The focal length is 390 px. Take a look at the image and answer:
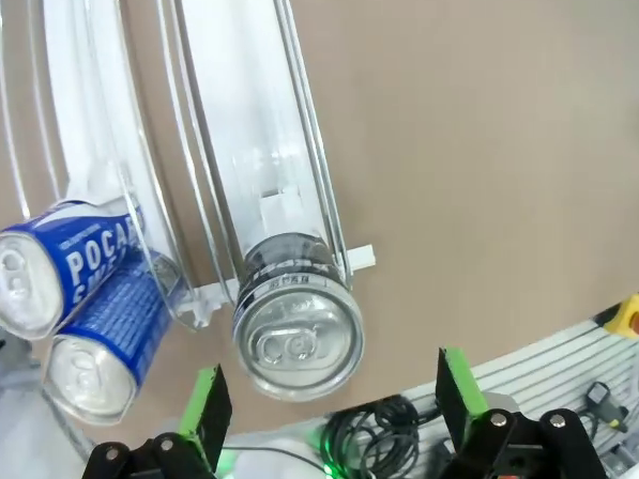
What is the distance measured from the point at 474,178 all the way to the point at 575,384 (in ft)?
1.721

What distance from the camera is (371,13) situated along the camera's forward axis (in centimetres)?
25.9

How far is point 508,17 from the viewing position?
270 mm

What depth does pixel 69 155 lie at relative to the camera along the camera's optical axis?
24.9cm

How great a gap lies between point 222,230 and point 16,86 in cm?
21.9

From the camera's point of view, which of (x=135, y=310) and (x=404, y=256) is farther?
(x=404, y=256)

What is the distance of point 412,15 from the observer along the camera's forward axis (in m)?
0.262

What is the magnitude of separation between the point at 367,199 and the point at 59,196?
0.803 feet

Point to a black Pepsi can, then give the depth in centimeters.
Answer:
(298, 337), 15.2 centimeters

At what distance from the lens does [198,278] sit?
0.945 ft

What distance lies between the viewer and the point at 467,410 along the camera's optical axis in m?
0.100

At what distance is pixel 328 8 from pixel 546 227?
0.879 ft

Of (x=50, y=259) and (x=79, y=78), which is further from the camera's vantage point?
(x=79, y=78)

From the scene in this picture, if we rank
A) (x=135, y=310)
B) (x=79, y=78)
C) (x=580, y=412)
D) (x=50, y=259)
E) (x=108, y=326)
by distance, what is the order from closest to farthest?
(x=50, y=259), (x=108, y=326), (x=135, y=310), (x=79, y=78), (x=580, y=412)

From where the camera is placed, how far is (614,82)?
0.967 feet

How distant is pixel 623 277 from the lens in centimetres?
35.2

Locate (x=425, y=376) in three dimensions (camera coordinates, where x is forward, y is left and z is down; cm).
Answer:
(34.2, -10.0, 12.9)

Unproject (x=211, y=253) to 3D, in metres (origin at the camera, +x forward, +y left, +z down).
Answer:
(0.284, 0.081, 0.011)
